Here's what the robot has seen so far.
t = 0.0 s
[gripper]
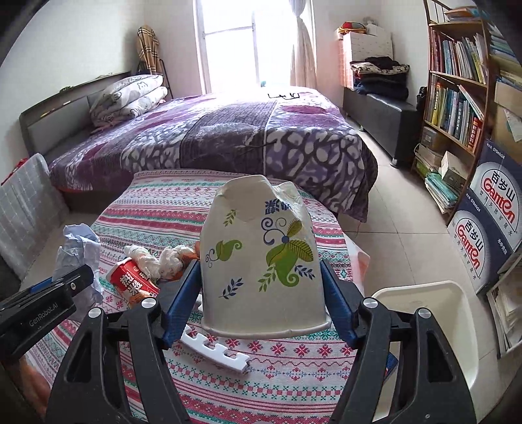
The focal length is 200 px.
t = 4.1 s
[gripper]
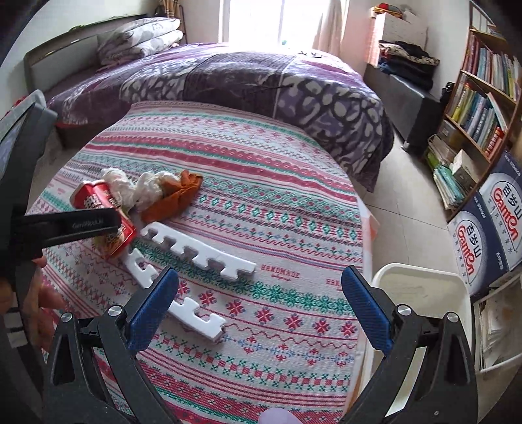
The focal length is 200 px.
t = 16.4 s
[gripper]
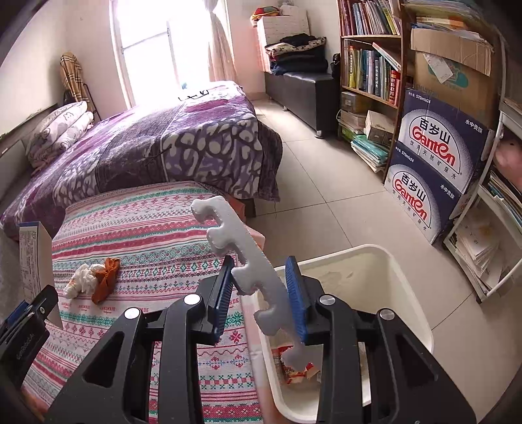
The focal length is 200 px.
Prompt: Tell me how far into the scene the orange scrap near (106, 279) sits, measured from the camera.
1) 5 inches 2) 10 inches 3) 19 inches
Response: 2)

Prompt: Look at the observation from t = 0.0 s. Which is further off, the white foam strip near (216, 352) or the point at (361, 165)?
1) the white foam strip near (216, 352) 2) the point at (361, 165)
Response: 2)

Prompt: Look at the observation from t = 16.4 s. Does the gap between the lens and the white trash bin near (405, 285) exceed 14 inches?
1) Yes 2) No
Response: 2)

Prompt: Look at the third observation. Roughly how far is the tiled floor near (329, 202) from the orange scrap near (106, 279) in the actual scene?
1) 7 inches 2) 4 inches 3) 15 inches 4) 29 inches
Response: 4)

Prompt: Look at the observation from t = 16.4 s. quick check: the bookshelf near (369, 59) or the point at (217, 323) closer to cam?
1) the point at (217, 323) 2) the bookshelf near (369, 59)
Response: 1)

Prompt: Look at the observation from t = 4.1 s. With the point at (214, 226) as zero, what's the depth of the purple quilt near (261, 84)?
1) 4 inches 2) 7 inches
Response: 2)

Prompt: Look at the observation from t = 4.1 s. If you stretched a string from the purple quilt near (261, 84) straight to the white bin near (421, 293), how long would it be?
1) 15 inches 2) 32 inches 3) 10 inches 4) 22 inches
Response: 4)

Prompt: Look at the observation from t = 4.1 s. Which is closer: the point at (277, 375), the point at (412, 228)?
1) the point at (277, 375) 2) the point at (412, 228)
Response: 1)

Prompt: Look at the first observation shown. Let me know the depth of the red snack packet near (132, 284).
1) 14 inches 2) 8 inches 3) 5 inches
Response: 2)

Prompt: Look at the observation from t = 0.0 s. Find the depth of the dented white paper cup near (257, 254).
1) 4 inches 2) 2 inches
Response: 1)

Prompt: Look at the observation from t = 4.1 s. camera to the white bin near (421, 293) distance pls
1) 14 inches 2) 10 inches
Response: 2)

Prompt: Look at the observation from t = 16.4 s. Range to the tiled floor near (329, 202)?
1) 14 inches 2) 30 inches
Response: 2)

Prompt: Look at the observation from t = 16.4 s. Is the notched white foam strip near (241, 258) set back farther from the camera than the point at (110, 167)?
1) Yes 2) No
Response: 2)

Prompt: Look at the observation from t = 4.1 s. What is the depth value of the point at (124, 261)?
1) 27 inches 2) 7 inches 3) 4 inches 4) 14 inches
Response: 2)

